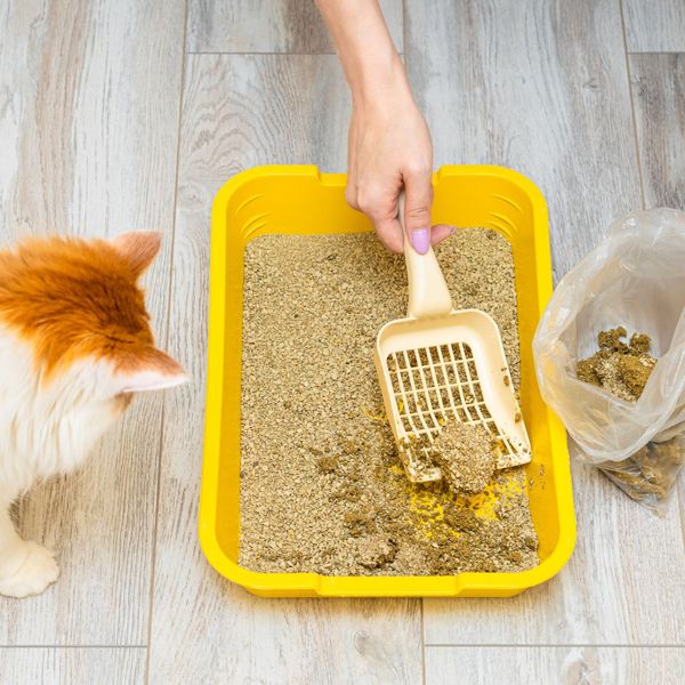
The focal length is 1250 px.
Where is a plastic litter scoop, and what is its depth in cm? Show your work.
Pixel: (443, 372)
Edges: (402, 194), (498, 466)
Size in pixels = sqrt((498 - 402)**2 + (466 - 194)**2) = 288 px
Real size ~ 24.6 cm
Distance from the camera = focal length * real size / size in pixels = 1250 * 24.6 / 288 = 106.8 cm
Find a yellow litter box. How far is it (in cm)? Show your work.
Pixel: (224, 364)
Edges: (337, 176), (419, 594)
Size in pixels = sqrt((419 - 337)**2 + (594 - 176)**2) = 426 px
Real size ~ 36.1 cm
Distance from the camera = focal length * real size / size in pixels = 1250 * 36.1 / 426 = 105.9 cm
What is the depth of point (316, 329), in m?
1.10
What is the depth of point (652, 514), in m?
1.08
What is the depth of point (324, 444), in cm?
106.9
